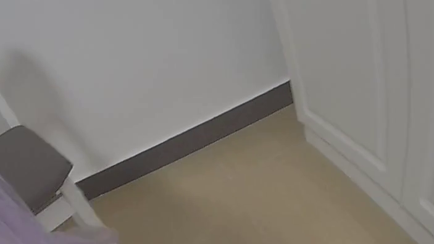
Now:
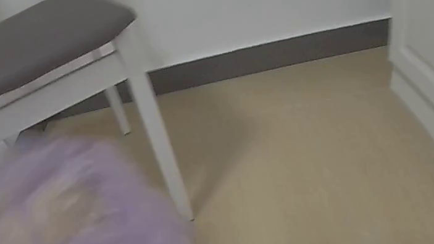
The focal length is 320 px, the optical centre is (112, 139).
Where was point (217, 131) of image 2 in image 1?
[164, 216]
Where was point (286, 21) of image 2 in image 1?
[205, 105]
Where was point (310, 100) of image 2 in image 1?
[239, 170]
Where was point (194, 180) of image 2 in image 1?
out of view
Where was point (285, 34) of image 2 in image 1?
[207, 116]
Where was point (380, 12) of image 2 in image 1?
[281, 77]
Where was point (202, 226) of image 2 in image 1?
out of view
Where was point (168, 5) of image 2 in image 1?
[101, 115]
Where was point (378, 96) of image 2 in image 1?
[296, 151]
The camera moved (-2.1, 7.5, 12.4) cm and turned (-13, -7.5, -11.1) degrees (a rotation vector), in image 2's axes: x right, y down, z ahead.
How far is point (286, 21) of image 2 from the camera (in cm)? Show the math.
Same point in image 1: (205, 105)
Lens distortion: too large to triangulate
Depth ≈ 80.8 cm
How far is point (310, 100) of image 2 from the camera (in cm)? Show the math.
Same point in image 1: (239, 170)
Lens distortion: too large to triangulate
Depth ≈ 74.9 cm
